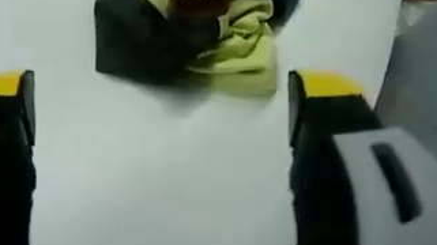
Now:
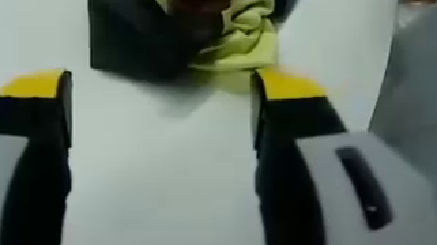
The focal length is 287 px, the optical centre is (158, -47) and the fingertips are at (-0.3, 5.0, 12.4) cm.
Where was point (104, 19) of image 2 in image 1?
[109, 26]
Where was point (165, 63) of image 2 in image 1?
[164, 66]
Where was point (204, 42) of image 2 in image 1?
[202, 47]
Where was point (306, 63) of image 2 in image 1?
[308, 64]
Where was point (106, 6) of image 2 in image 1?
[111, 13]
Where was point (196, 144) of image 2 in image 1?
[194, 143]
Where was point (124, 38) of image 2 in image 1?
[127, 44]
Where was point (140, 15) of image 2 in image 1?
[142, 22]
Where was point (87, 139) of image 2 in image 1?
[91, 138]
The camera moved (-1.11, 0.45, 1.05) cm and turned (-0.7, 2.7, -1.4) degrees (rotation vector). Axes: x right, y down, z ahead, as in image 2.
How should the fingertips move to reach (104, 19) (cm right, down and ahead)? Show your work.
Same point in image 1: (109, 26)
Lens distortion: small
Corrected for the turn = (109, 26) rotated by (0.7, -2.7, 1.4) degrees = (93, 22)
Shift in x = 93 - 104 = -11 px
Pixels from centre = 93 - 158 = -65 px
Depth = (focal length * move right - pixels from centre * move ahead) / shift = (287 * (-1.11) - (-65) * 1.05) / (-11) = (-318.57 - (-68.25)) / (-11) = -250.32 / (-11) = 22.8 cm
Right of the camera ~ -4.4 cm
Down from the camera ~ 5.4 cm
Offset = (right, down, depth) - fingertips = (-4.4, 5.4, 22.8) - (-0.3, 5.0, 12.4) = (-4.1, 0.4, 10.4) cm
Between the fingers? no
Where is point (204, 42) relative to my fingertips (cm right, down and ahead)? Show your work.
Same point in image 1: (202, 47)
Lens distortion: small
Corrected for the turn = (202, 47) rotated by (0.7, -2.7, 1.4) degrees = (186, 43)
Shift in x = 186 - 204 = -18 px
Pixels from centre = 186 - 158 = 28 px
Depth = (focal length * move right - pixels from centre * move ahead) / shift = (287 * (-1.11) - 28 * 1.05) / (-18) = (-318.57 - 29.4) / (-18) = -347.97 / (-18) = 19.3 cm
Right of the camera ~ 3.3 cm
Down from the camera ~ 6.2 cm
Offset = (right, down, depth) - fingertips = (3.3, 6.2, 19.3) - (-0.3, 5.0, 12.4) = (3.6, 1.2, 6.9) cm
Between the fingers? no
